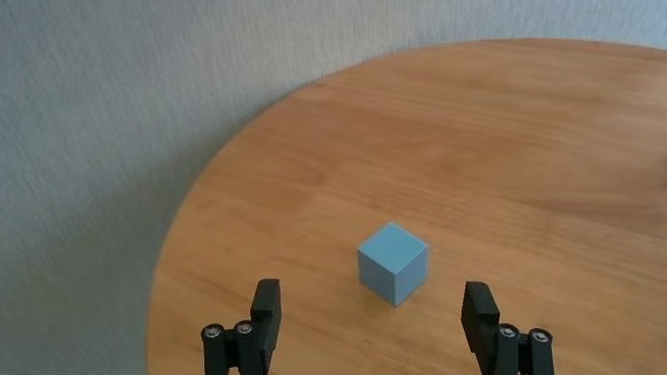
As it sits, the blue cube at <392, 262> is 31 millimeters tall.
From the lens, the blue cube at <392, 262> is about 260 millimeters away.
